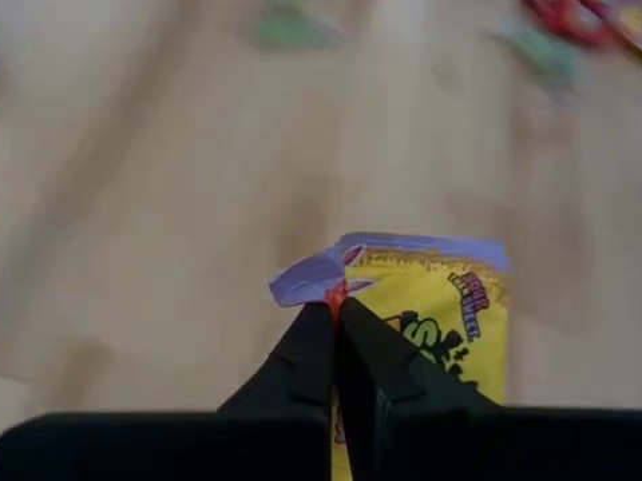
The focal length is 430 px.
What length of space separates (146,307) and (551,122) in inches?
12.73

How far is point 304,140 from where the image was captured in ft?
0.947

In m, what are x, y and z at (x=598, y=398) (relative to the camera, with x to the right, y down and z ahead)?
(0.147, 0.085, 0.242)

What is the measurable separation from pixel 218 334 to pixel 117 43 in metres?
0.228

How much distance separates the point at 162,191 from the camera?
0.248 meters

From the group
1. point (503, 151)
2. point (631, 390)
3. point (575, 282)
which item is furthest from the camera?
point (503, 151)

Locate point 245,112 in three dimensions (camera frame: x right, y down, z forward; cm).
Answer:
(-5.2, -8.6, 29.0)

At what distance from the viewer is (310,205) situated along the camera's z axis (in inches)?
10.42

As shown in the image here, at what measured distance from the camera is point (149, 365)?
0.200 meters

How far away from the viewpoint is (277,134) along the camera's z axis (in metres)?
0.287

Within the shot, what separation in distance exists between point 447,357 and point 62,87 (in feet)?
0.941

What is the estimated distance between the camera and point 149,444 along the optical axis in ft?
0.113

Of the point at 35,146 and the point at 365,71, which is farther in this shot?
the point at 365,71

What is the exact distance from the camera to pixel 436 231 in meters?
0.274

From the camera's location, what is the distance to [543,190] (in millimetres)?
311

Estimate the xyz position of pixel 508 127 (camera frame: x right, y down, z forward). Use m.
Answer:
(0.139, -0.084, 0.335)

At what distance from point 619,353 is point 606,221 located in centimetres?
9.5

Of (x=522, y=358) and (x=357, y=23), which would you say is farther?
(x=357, y=23)

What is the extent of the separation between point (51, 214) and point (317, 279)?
0.620 feet

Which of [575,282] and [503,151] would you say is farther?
[503,151]

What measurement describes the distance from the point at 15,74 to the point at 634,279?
0.420 m

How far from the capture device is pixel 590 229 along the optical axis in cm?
30.2

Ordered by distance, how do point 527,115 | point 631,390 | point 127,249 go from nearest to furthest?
point 127,249 → point 631,390 → point 527,115
